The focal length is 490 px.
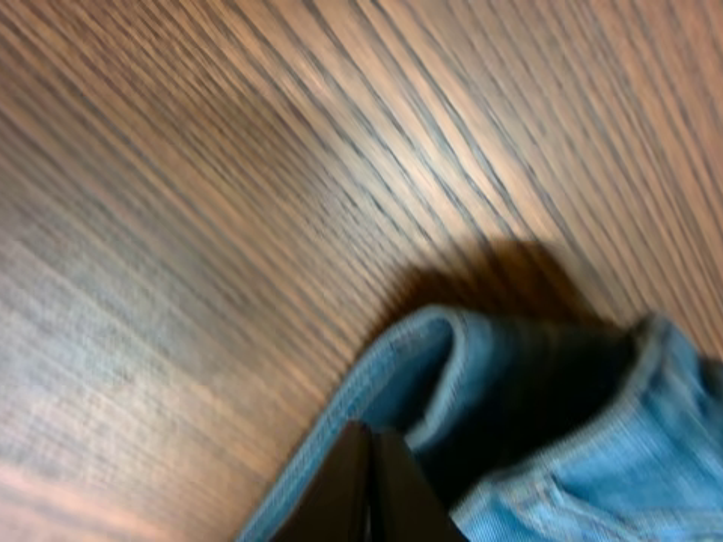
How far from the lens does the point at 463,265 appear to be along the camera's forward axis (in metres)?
0.149

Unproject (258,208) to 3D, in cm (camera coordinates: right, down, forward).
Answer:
(-2.7, -1.6, 13.0)

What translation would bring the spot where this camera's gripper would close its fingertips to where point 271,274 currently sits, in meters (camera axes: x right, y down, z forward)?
(-0.026, -0.033, 0.043)

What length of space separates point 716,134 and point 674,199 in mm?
23

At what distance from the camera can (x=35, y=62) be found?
0.355ft

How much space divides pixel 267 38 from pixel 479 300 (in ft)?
0.315

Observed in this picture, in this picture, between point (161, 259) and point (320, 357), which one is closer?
point (161, 259)

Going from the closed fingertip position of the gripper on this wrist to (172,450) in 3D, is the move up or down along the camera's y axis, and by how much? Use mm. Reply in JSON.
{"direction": "down", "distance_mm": 22}

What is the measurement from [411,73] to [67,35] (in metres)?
0.079

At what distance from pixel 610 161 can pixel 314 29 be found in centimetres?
9.5

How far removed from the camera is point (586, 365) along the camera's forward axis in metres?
0.145

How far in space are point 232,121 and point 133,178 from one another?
1.11 inches

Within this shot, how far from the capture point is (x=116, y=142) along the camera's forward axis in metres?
0.117

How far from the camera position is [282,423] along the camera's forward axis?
6.20 inches

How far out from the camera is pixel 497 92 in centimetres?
13.2

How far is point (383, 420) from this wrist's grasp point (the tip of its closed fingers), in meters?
0.059

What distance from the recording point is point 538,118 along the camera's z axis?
13.7 centimetres

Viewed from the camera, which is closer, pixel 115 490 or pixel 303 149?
pixel 303 149

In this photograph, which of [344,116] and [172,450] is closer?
[344,116]

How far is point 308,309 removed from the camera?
144 mm

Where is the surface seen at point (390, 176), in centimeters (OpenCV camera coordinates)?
(0.8, -2.6, 13.4)

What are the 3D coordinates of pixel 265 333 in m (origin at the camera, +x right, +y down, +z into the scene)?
(-0.028, 0.018, 0.144)

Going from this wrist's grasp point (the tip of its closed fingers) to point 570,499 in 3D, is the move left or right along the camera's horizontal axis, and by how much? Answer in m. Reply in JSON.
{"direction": "right", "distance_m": 0.053}

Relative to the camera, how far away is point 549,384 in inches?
5.69

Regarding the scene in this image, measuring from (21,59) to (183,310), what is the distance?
0.069 m
